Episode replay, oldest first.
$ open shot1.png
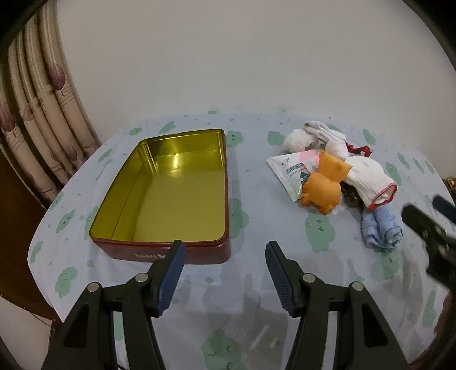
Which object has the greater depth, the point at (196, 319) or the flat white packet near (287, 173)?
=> The flat white packet near (287, 173).
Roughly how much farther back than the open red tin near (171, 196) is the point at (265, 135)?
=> 9.5 centimetres.
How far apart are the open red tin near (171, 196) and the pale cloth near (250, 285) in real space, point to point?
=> 16.9 centimetres.
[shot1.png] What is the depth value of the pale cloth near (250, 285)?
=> 15.4 centimetres.
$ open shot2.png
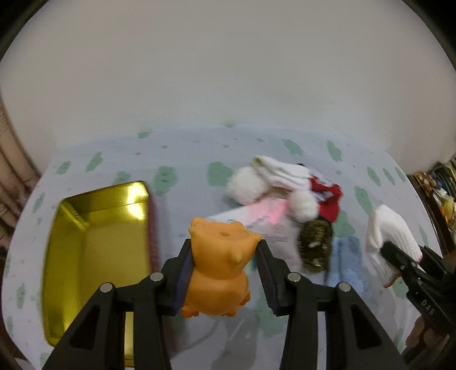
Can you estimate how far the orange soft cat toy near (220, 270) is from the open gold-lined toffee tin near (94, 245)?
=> 20.9 centimetres.
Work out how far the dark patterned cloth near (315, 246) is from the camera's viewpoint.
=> 18.1 centimetres.
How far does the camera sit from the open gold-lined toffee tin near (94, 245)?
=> 19.2 centimetres.
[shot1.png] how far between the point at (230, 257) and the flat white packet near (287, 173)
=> 14.5 centimetres.
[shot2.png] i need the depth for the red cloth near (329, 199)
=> 21.1 centimetres.
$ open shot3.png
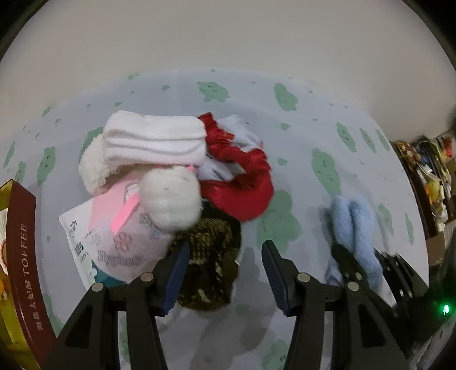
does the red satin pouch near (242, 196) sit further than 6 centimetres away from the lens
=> Yes.
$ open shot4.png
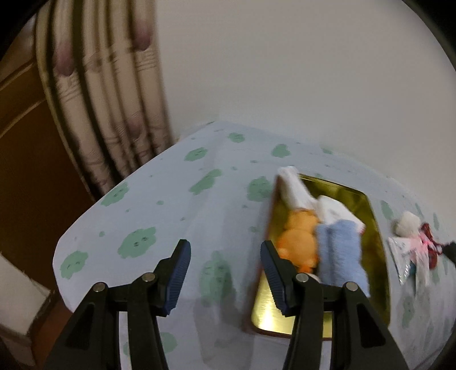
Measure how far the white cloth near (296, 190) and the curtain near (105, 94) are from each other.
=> 57.4 centimetres.
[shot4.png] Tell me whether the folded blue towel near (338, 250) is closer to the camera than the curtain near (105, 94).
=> Yes.
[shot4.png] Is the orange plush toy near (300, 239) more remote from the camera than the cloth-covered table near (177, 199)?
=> No.
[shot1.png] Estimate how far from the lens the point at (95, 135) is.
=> 59.5 centimetres.
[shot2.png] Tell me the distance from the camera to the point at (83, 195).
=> 19.5 centimetres.
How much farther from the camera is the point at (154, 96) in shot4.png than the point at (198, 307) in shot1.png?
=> 36.9 centimetres.
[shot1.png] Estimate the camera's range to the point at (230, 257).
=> 17.8 centimetres.
